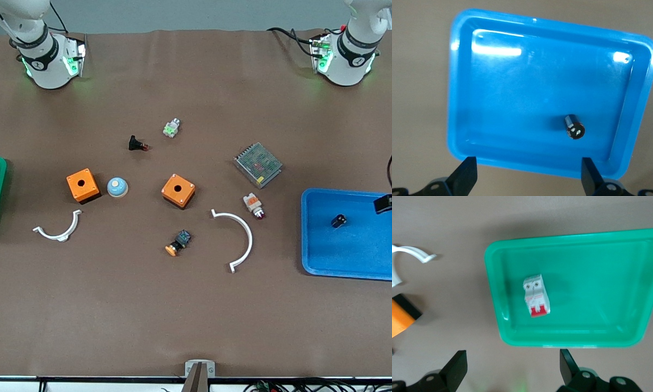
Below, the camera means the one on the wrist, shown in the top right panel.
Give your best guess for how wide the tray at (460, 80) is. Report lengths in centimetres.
~33.2 centimetres
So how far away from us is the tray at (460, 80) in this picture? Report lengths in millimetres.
~302 millimetres
